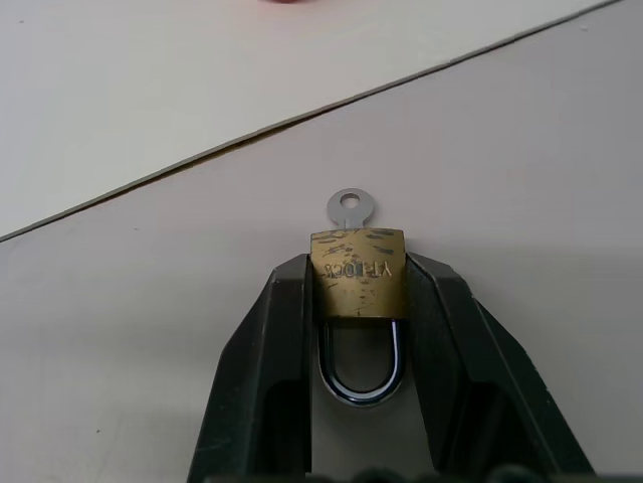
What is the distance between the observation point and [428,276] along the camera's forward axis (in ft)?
0.276

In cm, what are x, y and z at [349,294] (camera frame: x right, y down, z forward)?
(0.6, 1.2, 9.4)

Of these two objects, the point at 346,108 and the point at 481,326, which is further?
the point at 346,108

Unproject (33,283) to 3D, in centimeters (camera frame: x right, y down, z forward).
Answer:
(-8.1, 1.1, 10.9)

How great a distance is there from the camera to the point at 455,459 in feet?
0.229

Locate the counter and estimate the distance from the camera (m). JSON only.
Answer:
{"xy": [152, 303], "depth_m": 0.103}

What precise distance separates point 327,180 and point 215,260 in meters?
0.038

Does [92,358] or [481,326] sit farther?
[92,358]

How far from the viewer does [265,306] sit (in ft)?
0.251

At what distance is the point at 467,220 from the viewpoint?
0.099m

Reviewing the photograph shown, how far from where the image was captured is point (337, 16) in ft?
0.482

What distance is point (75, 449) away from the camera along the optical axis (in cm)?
9.1

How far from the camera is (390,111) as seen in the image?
12.5cm

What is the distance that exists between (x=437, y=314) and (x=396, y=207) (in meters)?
0.037

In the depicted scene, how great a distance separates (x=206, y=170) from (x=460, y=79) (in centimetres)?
8.8

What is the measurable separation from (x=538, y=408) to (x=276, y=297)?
0.159 feet

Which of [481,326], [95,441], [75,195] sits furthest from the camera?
[75,195]

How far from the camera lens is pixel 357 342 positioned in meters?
0.097
